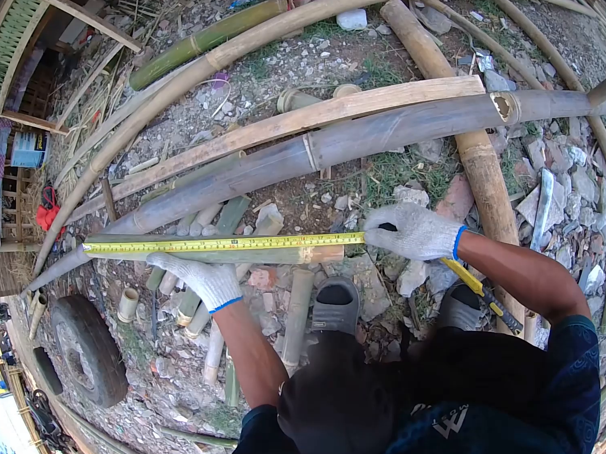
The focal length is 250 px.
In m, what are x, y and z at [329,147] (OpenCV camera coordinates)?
(0.047, -0.141, 0.422)

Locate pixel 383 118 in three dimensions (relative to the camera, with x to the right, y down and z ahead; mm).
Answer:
(144, -193, 395)

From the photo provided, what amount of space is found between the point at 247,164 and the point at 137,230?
0.354 m

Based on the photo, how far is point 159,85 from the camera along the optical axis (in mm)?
692

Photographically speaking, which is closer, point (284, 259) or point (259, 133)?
point (284, 259)

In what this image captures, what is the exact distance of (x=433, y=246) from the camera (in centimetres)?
29.4

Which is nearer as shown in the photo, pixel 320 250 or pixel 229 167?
pixel 320 250

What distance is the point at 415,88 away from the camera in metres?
0.414

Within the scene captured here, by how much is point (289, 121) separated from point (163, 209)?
351 mm

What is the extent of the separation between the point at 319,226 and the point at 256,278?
0.194 m

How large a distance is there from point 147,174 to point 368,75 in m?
0.705

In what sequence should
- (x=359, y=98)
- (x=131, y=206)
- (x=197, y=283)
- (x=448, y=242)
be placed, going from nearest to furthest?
(x=448, y=242) → (x=197, y=283) → (x=359, y=98) → (x=131, y=206)

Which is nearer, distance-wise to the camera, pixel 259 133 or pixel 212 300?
pixel 212 300

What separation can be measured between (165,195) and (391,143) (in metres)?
0.492

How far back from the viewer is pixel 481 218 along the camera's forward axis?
1.502 ft

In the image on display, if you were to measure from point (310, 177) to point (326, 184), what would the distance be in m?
0.044

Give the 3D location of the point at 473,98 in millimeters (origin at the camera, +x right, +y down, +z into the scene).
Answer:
(328, -247, 344)

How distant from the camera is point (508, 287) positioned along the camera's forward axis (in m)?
0.249

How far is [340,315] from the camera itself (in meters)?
0.512

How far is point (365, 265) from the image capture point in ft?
1.811

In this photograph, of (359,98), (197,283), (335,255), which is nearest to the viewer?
(197,283)

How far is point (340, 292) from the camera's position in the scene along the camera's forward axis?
1.713 ft

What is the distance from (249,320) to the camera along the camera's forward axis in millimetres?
371
